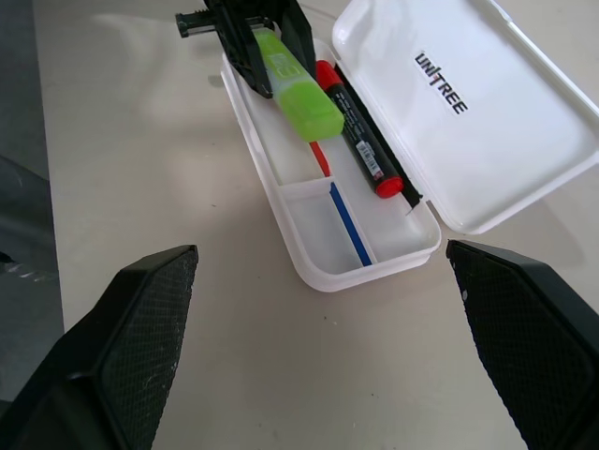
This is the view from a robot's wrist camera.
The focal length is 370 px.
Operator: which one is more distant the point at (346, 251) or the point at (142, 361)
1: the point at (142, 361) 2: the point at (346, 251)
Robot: 2
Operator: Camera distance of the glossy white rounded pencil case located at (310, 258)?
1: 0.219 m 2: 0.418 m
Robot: 1
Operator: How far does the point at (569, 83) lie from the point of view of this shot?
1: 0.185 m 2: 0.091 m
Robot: 1
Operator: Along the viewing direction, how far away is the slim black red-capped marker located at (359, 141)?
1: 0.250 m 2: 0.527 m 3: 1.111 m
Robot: 1
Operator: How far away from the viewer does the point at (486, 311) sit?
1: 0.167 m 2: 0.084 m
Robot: 2
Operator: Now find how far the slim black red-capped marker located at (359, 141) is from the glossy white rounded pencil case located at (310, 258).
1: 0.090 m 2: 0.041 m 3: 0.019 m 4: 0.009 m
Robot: 1
